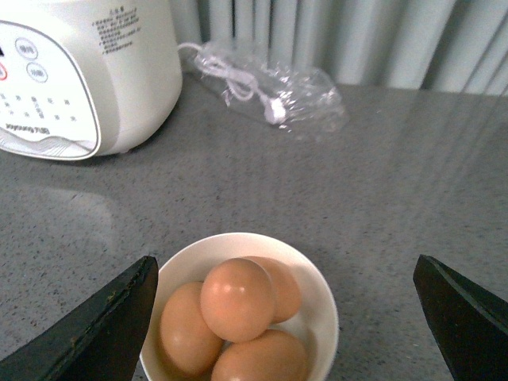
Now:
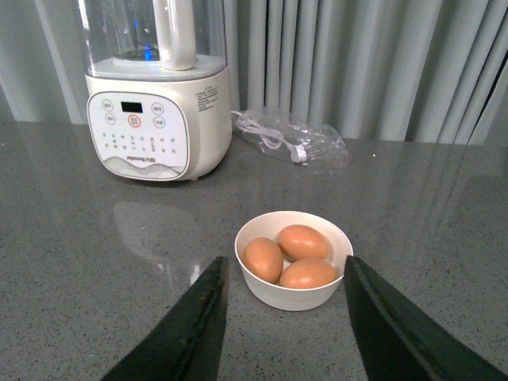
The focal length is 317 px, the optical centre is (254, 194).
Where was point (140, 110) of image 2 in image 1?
[0, 52]
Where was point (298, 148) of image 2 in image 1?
[274, 103]
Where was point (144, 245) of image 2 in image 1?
[23, 276]
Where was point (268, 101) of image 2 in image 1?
[238, 30]
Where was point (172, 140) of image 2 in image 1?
[66, 101]
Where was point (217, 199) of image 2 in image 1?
[151, 187]
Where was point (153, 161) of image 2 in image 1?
[47, 132]
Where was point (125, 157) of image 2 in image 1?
[4, 125]
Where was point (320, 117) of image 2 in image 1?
[309, 53]
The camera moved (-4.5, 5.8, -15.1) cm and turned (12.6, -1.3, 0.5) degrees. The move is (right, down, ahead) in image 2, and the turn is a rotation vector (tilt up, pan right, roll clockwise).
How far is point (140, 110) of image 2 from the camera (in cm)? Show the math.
In image 1: (0, 52)
Lens distortion: small
Without the rotation = (0, 52) rotated by (-12.6, 1.3, -0.5) degrees = (27, 133)
Shift in x = 27 - 140 = -113 px
Pixels from centre = 27 - 254 = -227 px
Depth = (focal length * move right - pixels from centre * move ahead) / shift = (317 * (-4.5) - (-227) * (-15.1)) / (-113) = (-1426.5 - 3427.7) / (-113) = -4854.2 / (-113) = 43.0 cm
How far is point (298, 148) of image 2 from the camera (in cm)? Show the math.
In image 1: (274, 103)
Lens distortion: small
Without the rotation = (274, 103) rotated by (-12.6, 1.3, -0.5) degrees = (280, 175)
Shift in y = 175 - 148 = 27 px
Pixels from centre = 175 - 194 = -19 px
Depth = (focal length * move down - pixels from centre * move ahead) / shift = (317 * 5.8 - (-19) * (-15.1)) / 27 = (1838.6 - 286.9) / 27 = 1551.7 / 27 = 57.5 cm
